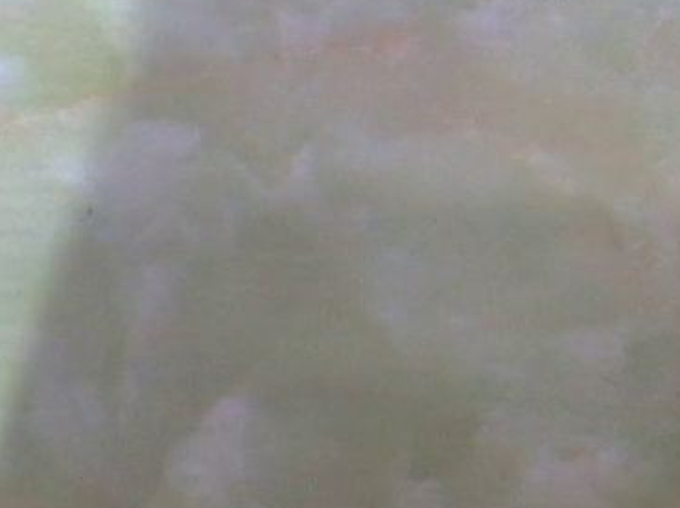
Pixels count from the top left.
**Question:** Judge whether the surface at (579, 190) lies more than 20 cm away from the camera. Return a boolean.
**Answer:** False

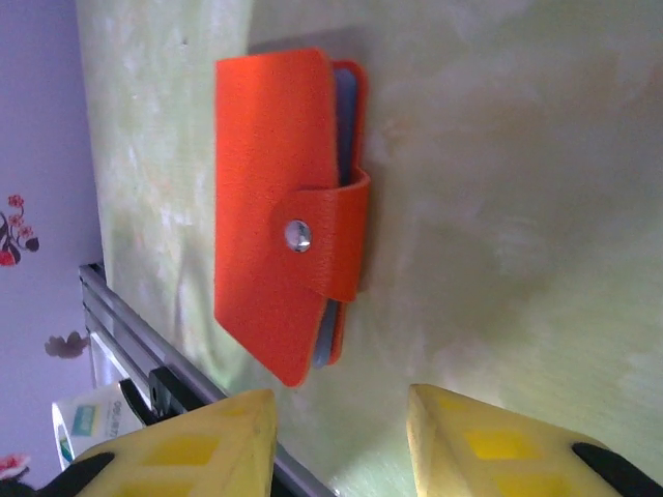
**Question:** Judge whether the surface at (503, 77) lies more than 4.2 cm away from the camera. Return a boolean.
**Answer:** True

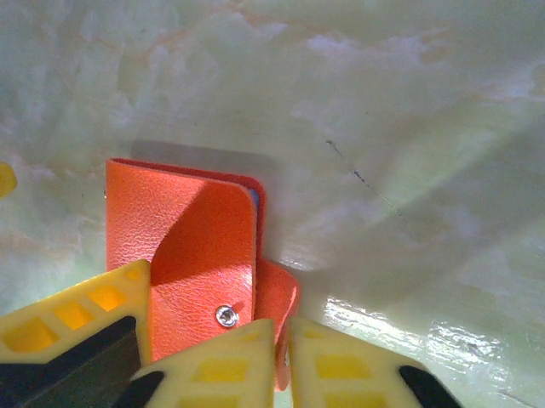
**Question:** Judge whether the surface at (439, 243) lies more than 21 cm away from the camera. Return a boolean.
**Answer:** False

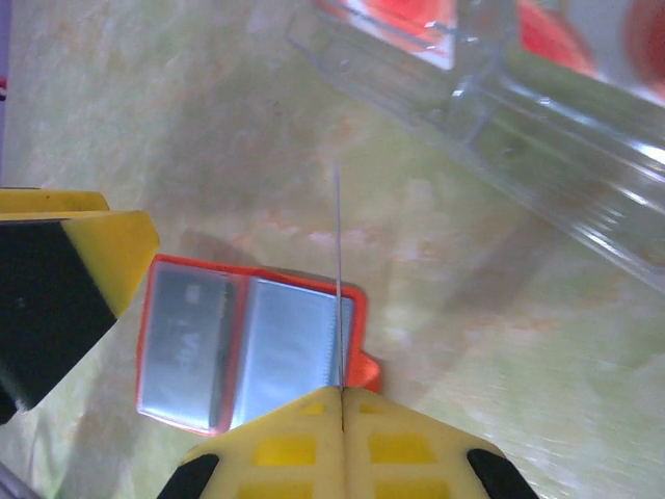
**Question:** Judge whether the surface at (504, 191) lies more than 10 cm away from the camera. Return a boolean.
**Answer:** True

